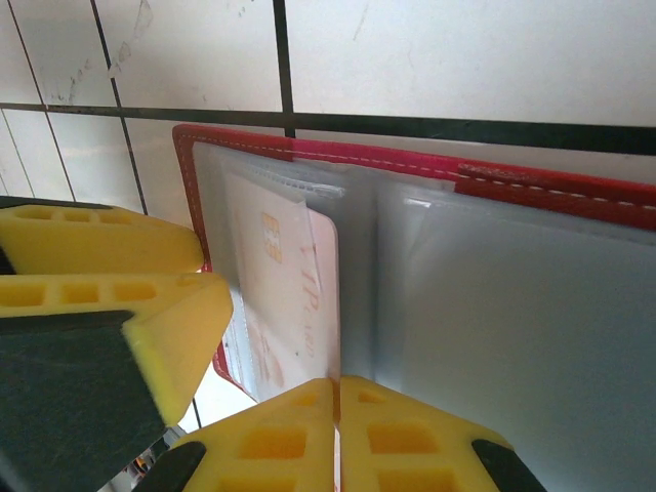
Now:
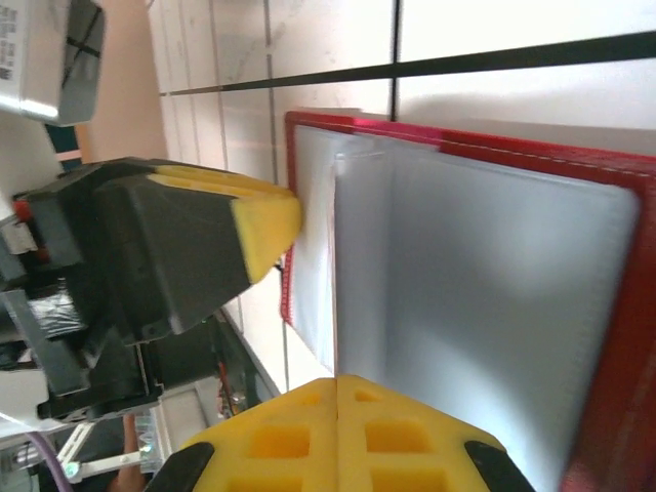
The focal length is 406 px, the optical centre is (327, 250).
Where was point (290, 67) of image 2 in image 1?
[145, 97]
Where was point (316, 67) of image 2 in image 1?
[182, 102]
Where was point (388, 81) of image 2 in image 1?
[282, 130]
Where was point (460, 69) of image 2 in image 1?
[372, 130]
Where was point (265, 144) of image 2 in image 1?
[126, 180]
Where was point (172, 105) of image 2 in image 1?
out of view
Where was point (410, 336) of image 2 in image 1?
hidden
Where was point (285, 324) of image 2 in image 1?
hidden
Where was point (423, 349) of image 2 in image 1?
hidden
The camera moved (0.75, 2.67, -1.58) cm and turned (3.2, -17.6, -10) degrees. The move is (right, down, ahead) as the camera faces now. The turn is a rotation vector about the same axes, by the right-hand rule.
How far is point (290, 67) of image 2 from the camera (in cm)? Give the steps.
In image 1: (145, 97)
Lens distortion: small
Corrected for the turn = (145, 97) rotated by (-3.2, 17.6, 10) degrees = (306, 116)
Disparity in y = 116 - 67 = 49 px
Pixels from centre = 116 - 250 = -134 px
Depth = (focal length * move down - pixels from centre * move ahead) / disparity = (406 * 2.67 - (-134) * (-1.58)) / 49 = (1084.02 - 211.72) / 49 = 872.3 / 49 = 17.8 cm
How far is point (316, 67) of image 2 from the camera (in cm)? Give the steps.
In image 1: (182, 102)
Lens distortion: small
Corrected for the turn = (182, 102) rotated by (-3.2, 17.6, 10) degrees = (337, 123)
Disparity in y = 123 - 67 = 56 px
Pixels from centre = 123 - 250 = -127 px
Depth = (focal length * move down - pixels from centre * move ahead) / disparity = (406 * 2.67 - (-127) * (-1.58)) / 56 = (1084.02 - 200.66) / 56 = 883.36 / 56 = 15.8 cm
